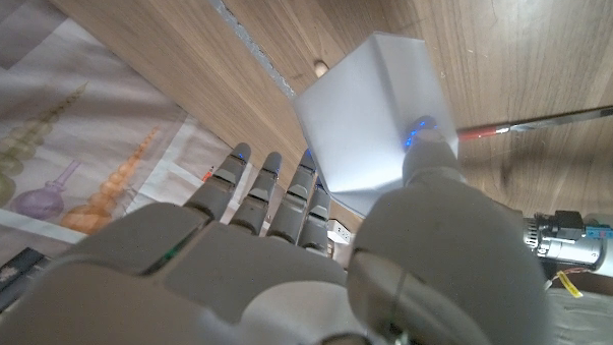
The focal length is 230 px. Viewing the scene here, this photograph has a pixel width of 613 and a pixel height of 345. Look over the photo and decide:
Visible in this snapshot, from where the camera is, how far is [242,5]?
10.93 inches

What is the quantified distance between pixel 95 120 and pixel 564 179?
766 millimetres

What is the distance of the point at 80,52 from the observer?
37.4 cm

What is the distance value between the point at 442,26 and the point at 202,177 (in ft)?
1.56

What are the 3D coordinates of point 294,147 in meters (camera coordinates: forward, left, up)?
(0.498, 0.026, 0.050)

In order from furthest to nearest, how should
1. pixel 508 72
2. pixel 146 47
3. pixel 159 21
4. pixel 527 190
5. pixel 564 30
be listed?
pixel 527 190 → pixel 146 47 → pixel 159 21 → pixel 508 72 → pixel 564 30

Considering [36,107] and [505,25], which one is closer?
[505,25]

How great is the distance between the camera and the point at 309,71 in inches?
12.96

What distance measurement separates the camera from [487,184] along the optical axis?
43.0 centimetres

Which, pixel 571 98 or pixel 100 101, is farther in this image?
pixel 100 101

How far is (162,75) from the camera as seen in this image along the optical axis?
41.8cm

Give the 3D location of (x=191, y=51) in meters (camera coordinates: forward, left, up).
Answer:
(0.355, 0.175, 0.170)

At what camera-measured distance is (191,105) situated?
1.537ft

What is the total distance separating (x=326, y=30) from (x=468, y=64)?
0.549 ft

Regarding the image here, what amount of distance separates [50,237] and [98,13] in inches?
12.02

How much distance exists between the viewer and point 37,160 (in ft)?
1.04

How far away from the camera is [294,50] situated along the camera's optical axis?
30.8 cm
